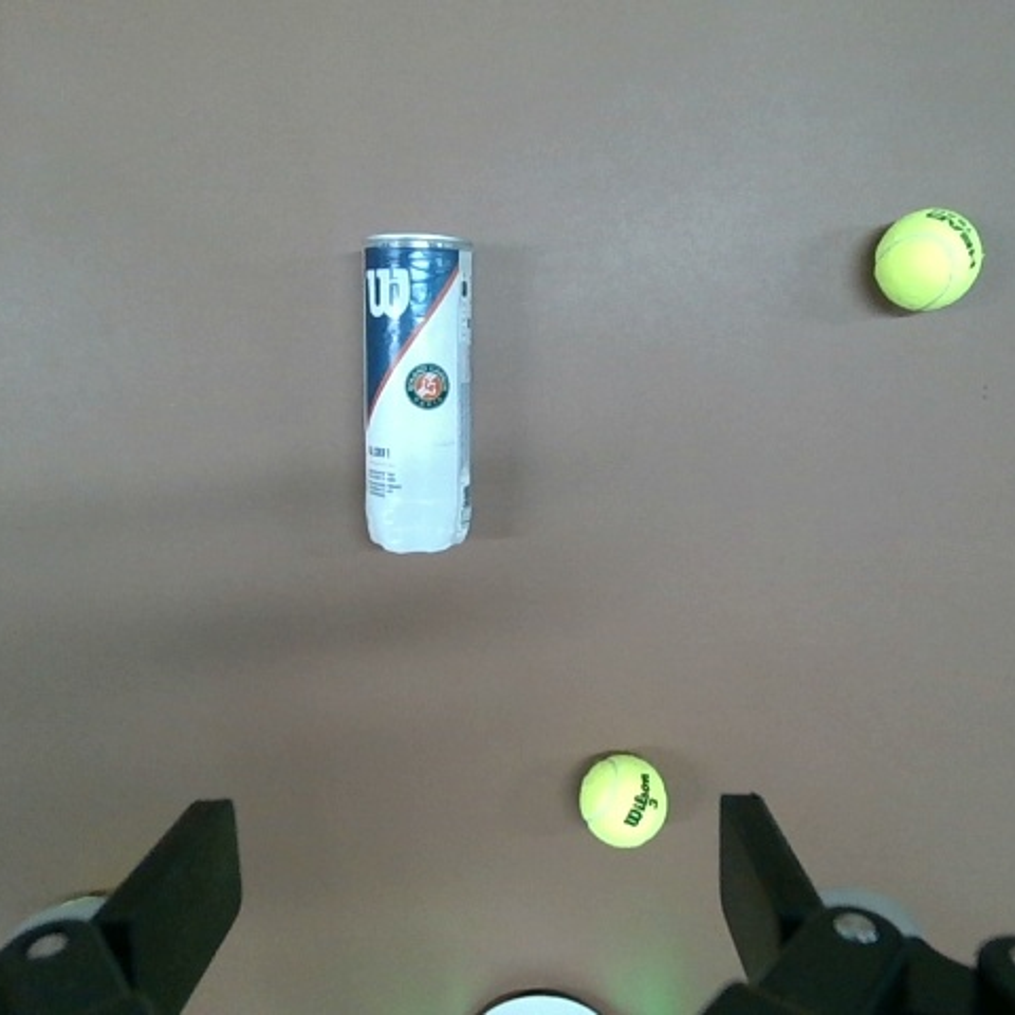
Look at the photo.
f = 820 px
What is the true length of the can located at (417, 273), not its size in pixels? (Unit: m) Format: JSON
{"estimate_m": 0.210}
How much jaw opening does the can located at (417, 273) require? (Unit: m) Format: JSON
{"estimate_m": 0.069}
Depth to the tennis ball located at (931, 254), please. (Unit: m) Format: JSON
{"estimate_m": 0.533}
